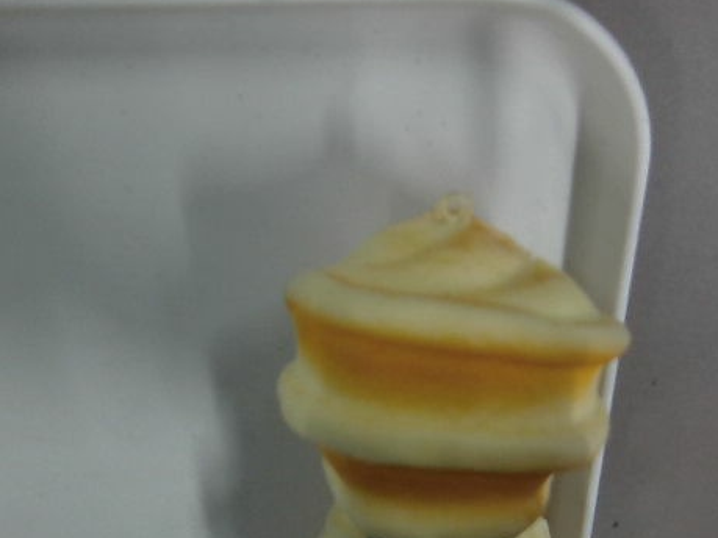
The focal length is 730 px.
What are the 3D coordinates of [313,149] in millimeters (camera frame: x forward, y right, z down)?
(148, -9, -24)

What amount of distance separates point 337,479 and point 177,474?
72mm

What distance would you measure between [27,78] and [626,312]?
129 mm

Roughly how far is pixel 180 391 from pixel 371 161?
2.83 inches

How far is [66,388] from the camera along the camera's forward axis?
0.565 ft

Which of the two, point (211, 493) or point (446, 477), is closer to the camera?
point (446, 477)

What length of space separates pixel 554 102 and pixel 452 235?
3.9cm

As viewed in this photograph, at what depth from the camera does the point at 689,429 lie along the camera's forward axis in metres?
0.183

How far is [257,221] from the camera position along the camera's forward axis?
155 mm

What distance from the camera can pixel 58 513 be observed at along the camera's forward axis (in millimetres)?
188

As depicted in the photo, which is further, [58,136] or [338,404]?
[58,136]

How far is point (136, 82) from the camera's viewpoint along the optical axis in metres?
0.141

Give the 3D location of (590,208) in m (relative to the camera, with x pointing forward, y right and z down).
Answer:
(0.151, 0.048, -0.013)

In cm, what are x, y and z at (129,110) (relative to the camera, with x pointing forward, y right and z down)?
(14.4, -4.5, -3.1)

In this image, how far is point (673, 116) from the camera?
0.485 ft

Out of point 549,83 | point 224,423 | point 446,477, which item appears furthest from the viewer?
point 224,423

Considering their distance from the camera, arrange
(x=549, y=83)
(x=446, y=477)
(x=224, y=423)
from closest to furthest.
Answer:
(x=446, y=477) < (x=549, y=83) < (x=224, y=423)

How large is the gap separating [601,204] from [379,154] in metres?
0.047

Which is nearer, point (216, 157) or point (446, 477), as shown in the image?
point (446, 477)

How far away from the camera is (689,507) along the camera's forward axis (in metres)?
0.195

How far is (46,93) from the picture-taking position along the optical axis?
0.142 metres

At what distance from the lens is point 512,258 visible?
0.128 metres

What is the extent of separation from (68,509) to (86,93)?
4.25 inches
